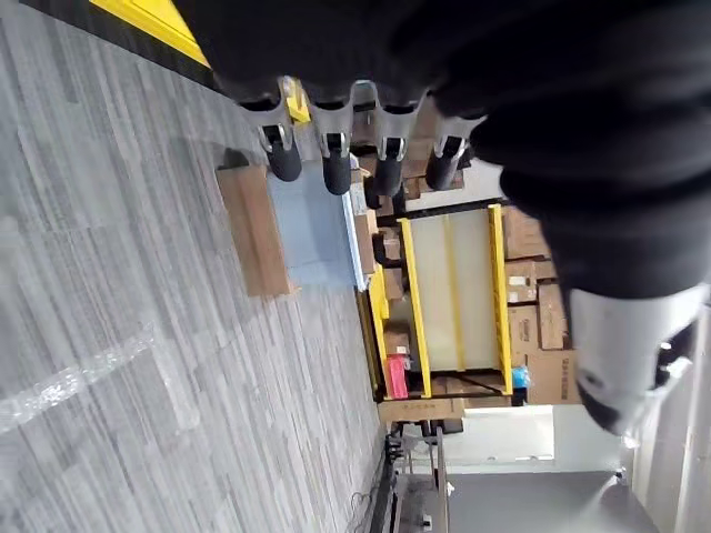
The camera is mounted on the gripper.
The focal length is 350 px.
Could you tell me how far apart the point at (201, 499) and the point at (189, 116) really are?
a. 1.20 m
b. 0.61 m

a

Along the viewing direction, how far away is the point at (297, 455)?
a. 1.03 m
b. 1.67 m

b

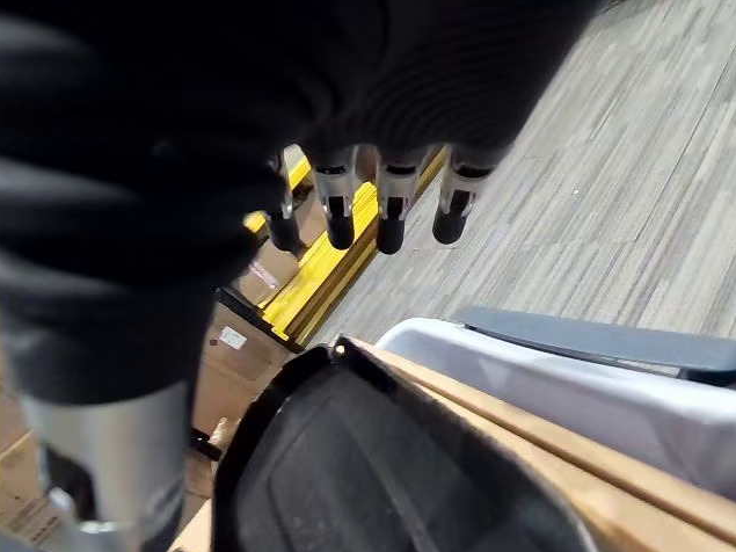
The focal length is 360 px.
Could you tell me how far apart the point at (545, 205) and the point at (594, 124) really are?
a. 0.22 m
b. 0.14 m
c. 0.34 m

c

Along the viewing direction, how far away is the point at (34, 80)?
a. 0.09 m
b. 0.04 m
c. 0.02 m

b

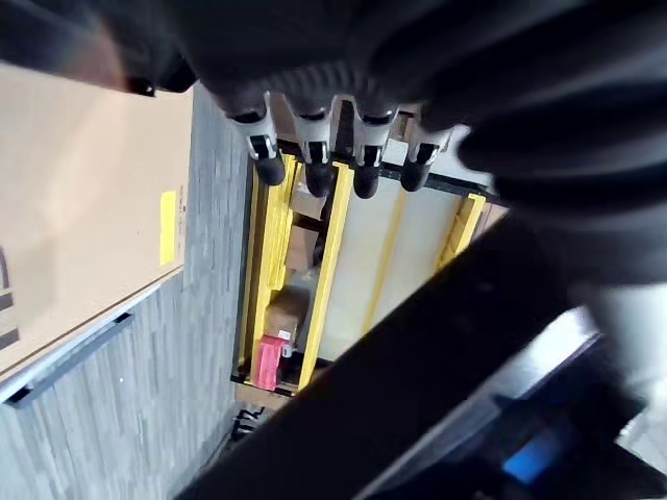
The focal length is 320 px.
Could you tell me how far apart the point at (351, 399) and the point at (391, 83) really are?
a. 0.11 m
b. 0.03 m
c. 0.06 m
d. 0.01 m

a

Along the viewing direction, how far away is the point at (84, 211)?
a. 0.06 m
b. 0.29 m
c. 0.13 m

b

